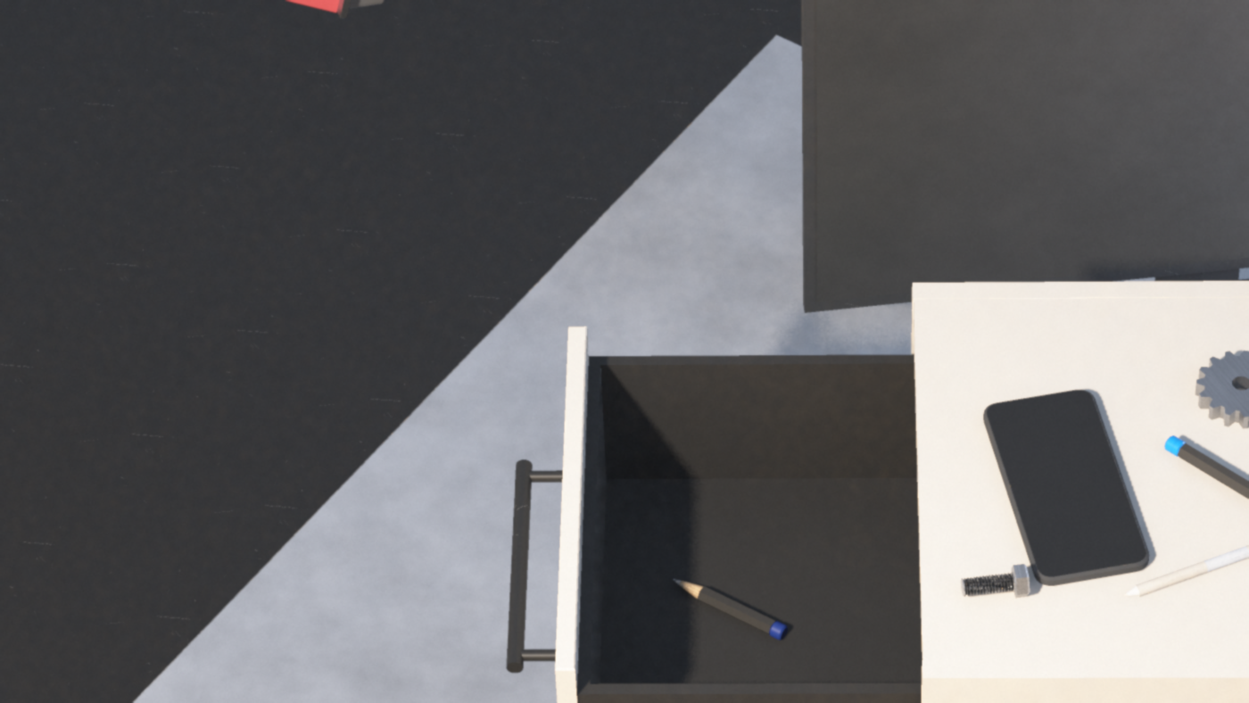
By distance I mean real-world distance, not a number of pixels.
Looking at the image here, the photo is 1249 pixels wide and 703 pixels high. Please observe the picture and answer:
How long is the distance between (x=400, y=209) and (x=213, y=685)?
1.236 m

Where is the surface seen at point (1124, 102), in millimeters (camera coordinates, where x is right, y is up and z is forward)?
(340, 169, 3321)

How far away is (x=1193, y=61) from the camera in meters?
3.299

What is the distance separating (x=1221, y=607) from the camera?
2.968 m

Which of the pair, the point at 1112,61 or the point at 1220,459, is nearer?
the point at 1220,459

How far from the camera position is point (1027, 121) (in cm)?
332.4

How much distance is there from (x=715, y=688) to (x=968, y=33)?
0.524 m

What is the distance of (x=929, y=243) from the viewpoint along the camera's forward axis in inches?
133.93

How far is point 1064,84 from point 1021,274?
0.185 meters

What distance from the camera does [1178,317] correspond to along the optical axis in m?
3.131

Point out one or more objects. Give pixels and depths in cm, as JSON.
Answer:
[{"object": "pencil", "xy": [736, 609], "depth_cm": 316.8}]

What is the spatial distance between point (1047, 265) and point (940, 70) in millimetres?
216

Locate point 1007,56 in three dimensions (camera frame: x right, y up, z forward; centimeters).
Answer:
(25.7, 19.8, 327.7)

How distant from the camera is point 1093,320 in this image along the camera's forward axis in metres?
3.131

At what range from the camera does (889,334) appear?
11.754 feet

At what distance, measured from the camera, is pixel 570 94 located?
465.5cm

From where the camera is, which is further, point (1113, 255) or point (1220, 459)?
point (1113, 255)

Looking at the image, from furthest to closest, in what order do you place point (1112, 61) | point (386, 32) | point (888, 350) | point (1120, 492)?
point (386, 32) → point (888, 350) → point (1112, 61) → point (1120, 492)
